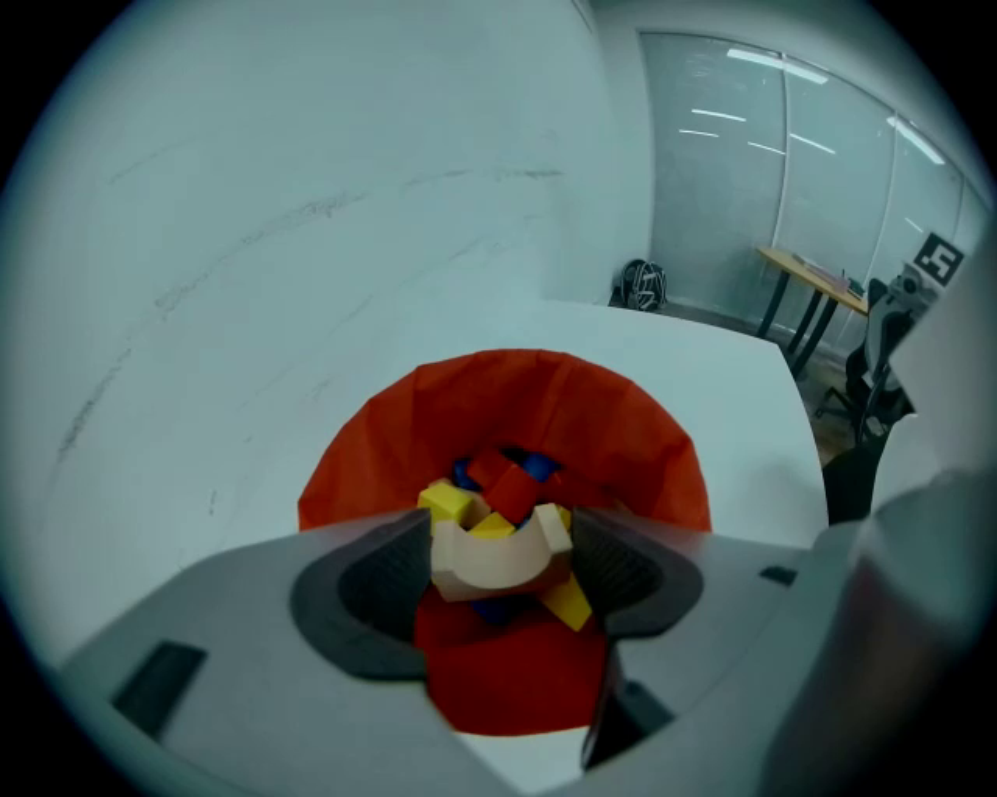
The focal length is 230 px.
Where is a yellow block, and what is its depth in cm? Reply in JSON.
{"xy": [493, 526], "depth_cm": 14.9}
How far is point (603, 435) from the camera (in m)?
0.12
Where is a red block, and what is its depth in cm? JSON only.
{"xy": [514, 494], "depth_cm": 14.2}
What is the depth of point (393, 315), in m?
0.25
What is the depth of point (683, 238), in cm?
143.5
